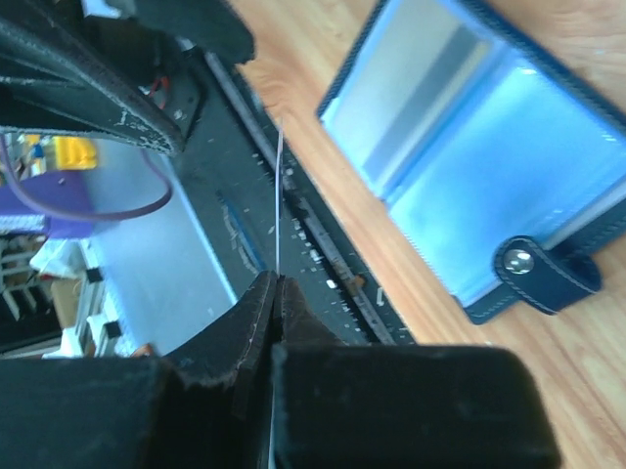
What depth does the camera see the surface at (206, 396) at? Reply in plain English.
The depth of the surface at (206, 396) is 0.044 m.
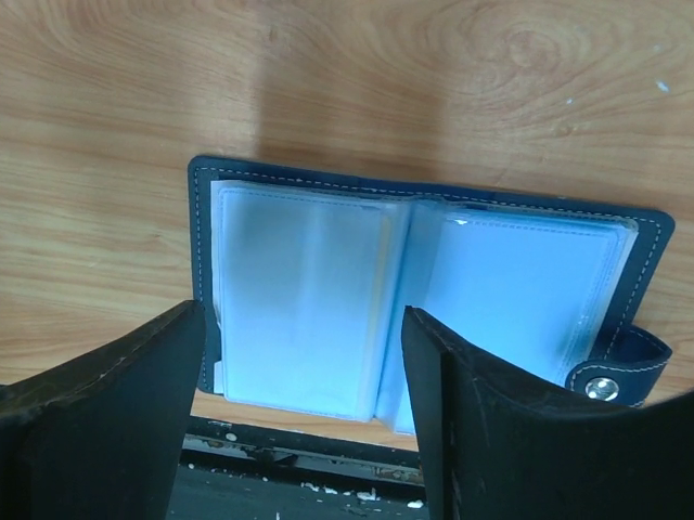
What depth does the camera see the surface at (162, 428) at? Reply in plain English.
The depth of the surface at (162, 428) is 0.108 m.
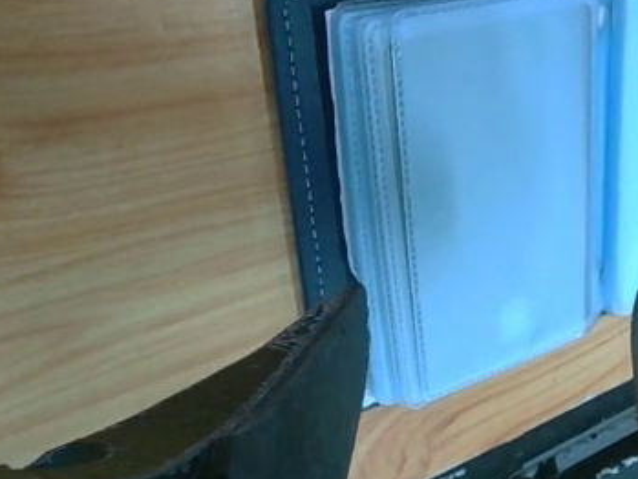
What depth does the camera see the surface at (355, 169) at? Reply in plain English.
The depth of the surface at (355, 169) is 0.165 m.
